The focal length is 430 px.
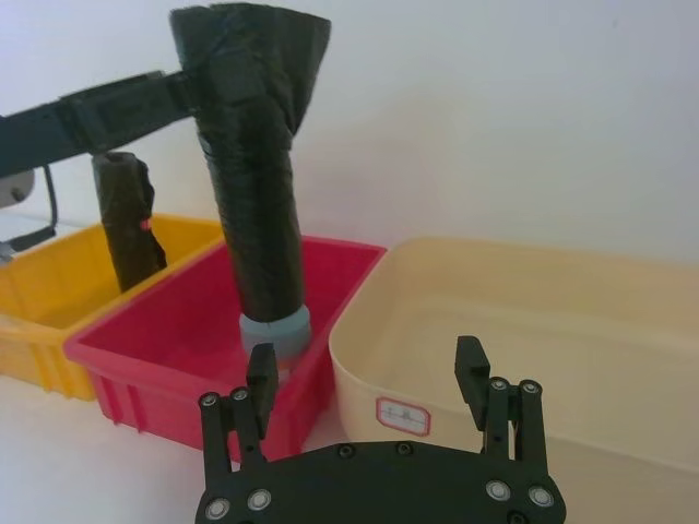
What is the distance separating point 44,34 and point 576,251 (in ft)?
2.33

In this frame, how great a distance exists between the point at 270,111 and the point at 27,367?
1.027ft

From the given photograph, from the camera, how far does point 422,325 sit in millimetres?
436

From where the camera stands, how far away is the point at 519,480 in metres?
0.10

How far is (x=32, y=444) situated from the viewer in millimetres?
309

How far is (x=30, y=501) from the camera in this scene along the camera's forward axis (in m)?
0.27

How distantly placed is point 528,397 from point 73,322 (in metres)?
0.46

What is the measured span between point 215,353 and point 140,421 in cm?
9.7

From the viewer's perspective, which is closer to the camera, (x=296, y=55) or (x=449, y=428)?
(x=296, y=55)

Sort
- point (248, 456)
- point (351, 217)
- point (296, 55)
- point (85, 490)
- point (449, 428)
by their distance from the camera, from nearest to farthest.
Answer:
point (248, 456)
point (296, 55)
point (449, 428)
point (85, 490)
point (351, 217)

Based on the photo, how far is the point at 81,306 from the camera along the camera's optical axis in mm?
474

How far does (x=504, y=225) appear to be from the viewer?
0.47 m

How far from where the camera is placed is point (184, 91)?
0.18 meters

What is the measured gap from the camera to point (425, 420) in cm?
23.7

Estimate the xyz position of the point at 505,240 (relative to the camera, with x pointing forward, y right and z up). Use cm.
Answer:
(47.8, 17.2, 2.3)

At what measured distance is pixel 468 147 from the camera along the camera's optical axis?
452 mm

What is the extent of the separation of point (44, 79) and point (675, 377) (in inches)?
32.80

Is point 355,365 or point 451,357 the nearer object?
point 355,365

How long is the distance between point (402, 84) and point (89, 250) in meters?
0.40

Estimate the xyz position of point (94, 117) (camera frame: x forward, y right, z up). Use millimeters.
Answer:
(175, -105, 59)

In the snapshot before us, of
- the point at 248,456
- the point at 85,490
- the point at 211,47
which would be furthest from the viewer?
the point at 85,490

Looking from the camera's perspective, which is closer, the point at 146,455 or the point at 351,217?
the point at 146,455

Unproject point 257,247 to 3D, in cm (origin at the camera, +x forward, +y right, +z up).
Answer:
(22.8, -5.0, 0.7)
